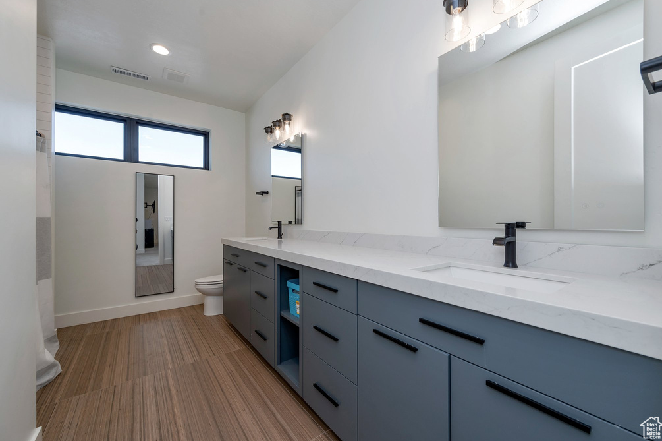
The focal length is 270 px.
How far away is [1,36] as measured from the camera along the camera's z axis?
875 mm

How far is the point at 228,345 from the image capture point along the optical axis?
2.35 m

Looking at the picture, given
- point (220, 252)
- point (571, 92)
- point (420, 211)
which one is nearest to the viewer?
point (571, 92)

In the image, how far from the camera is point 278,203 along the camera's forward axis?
302 centimetres

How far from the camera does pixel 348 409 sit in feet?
3.91

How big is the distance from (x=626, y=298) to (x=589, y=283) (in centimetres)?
18

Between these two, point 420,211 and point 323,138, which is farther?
point 323,138

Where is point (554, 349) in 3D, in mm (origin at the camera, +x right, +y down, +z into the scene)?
(509, 294, 610)

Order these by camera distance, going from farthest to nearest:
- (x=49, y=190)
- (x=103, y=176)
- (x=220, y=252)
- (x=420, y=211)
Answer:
1. (x=220, y=252)
2. (x=103, y=176)
3. (x=49, y=190)
4. (x=420, y=211)

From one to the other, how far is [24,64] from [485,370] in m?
1.95

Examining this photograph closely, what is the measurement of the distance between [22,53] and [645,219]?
2349mm

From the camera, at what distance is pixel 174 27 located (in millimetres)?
2236

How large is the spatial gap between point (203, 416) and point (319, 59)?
2800mm

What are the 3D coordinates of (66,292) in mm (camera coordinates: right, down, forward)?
(-2754, 747, 2803)

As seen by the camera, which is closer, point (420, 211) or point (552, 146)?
point (552, 146)

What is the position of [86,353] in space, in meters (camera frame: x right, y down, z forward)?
(-2.01, 1.09, 2.22)

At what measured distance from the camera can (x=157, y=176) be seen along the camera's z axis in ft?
10.9

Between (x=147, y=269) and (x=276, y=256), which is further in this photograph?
(x=147, y=269)

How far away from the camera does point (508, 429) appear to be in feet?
2.25

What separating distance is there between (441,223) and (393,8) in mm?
1425

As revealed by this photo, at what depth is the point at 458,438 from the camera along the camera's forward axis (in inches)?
31.2

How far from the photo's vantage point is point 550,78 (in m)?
1.11

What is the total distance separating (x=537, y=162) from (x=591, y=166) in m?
0.17
